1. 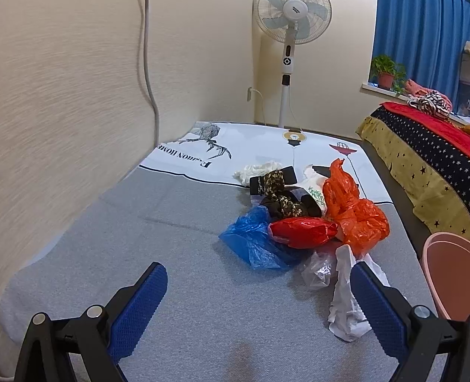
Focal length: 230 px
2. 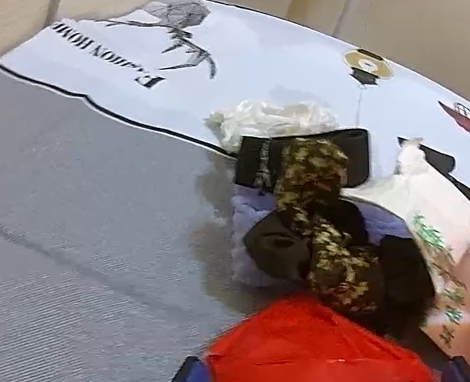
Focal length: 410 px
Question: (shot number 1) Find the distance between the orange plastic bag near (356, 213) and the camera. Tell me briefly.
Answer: The orange plastic bag near (356, 213) sits about 0.240m away.

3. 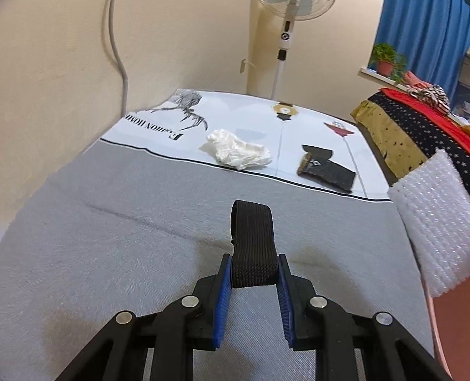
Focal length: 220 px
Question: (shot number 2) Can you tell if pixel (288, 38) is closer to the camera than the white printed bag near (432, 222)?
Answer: no

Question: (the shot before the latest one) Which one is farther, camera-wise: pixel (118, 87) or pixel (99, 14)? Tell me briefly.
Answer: Pixel (99, 14), I'd say.

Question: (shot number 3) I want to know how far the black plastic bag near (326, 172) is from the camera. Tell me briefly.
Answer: It's about 0.303m away.

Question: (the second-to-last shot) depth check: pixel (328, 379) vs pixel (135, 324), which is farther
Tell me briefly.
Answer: It would be pixel (135, 324).

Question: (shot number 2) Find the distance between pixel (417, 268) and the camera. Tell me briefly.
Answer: I'd say 0.146m.

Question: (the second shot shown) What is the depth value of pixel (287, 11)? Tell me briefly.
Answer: Somewhere near 1.420m.

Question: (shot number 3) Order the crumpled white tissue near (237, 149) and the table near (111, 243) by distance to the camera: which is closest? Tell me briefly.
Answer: It's the table.

